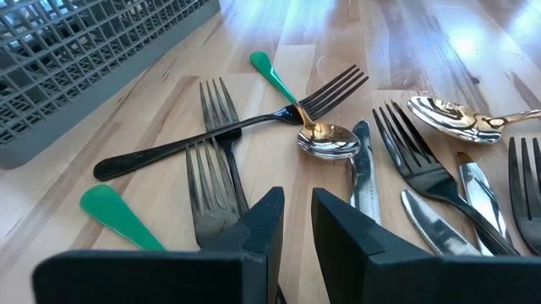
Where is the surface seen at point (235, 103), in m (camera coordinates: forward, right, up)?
(0.238, -0.033, 0.044)

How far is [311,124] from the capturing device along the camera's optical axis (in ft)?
0.647

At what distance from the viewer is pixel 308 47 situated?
0.941 feet

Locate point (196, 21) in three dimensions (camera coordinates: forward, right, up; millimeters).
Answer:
(346, -97, 169)

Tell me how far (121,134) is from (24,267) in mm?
109

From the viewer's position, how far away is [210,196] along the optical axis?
6.84 inches

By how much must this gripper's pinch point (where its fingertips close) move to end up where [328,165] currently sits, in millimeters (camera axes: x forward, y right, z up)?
(70, 26, 12)

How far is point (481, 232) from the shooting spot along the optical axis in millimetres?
137

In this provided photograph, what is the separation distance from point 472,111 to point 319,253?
0.537 feet

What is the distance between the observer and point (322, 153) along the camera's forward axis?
6.81 inches

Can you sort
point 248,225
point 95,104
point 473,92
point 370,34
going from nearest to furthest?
point 248,225 → point 473,92 → point 95,104 → point 370,34

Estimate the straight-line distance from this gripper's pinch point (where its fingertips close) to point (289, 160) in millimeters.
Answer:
79

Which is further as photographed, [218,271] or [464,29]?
[464,29]

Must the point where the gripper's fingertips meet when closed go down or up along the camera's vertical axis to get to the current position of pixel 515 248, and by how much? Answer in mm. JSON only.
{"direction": "down", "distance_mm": 26}

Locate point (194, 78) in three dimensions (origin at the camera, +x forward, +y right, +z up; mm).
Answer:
(272, -78, 75)

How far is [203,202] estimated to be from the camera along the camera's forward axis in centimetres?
17.1

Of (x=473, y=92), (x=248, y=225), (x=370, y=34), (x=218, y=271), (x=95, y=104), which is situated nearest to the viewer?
(x=218, y=271)

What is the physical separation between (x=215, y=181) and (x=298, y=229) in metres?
0.065

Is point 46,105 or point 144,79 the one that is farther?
point 144,79

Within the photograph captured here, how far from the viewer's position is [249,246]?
0.061 metres

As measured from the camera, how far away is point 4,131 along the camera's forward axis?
206 mm

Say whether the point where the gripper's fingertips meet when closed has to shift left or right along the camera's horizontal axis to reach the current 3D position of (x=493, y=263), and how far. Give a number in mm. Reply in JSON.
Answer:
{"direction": "right", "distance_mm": 18}

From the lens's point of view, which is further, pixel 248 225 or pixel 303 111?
pixel 303 111

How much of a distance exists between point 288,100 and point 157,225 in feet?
0.454

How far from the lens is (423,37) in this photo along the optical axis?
27.3cm

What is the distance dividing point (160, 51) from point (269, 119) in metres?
0.178

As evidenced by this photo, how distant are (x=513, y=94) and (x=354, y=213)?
0.209 meters
